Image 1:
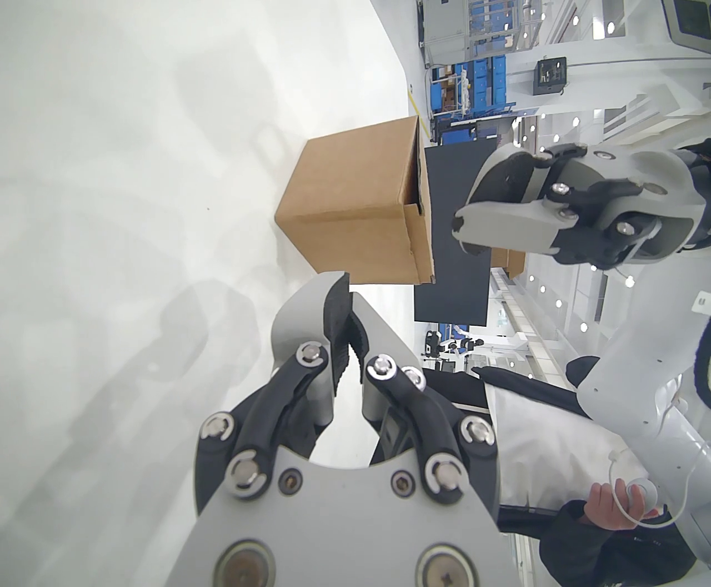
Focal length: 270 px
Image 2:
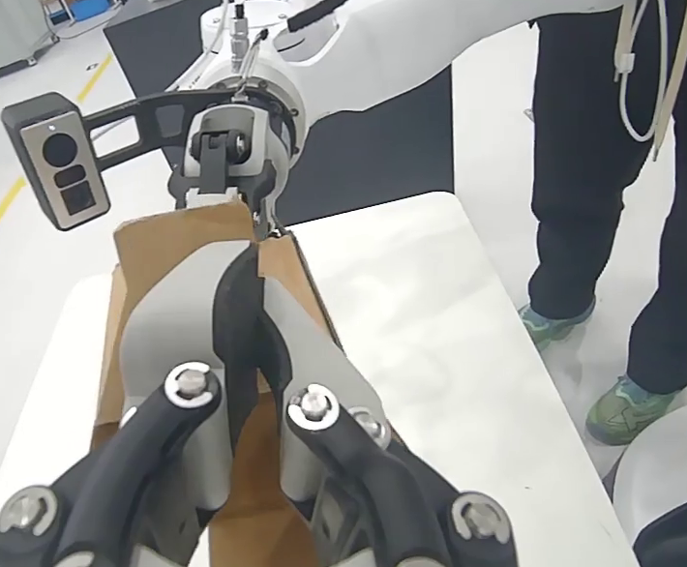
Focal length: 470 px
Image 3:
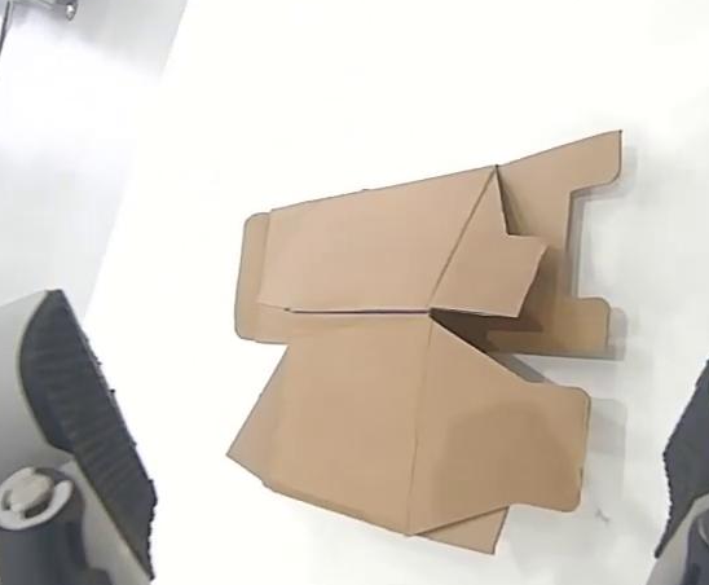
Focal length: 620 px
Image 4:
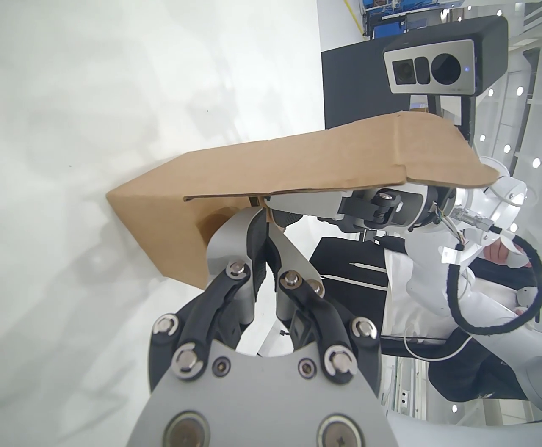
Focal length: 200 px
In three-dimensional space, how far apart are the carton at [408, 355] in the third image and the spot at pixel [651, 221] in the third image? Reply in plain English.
The distance is about 99 mm.
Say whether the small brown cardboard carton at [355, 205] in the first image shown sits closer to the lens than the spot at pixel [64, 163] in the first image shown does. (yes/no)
no
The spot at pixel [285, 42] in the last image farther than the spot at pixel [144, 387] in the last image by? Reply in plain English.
My estimate is 140 mm.
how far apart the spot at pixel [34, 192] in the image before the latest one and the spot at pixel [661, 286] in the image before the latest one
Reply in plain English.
They're about 2984 mm apart.
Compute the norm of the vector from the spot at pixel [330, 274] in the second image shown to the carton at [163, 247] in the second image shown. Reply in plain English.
I'd say 444 mm.
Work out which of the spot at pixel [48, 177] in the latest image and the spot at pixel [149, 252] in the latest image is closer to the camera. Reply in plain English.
Going with the spot at pixel [48, 177] in the latest image.
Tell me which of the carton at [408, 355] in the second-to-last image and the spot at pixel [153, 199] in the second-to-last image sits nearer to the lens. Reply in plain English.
The carton at [408, 355] in the second-to-last image is closer to the camera.
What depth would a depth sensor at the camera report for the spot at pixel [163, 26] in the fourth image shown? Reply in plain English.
Roughly 149 mm from the viewpoint.
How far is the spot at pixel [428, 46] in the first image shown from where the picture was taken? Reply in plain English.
About 4542 mm from the camera.
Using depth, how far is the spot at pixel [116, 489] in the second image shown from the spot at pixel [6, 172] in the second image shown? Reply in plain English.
They're about 3541 mm apart.
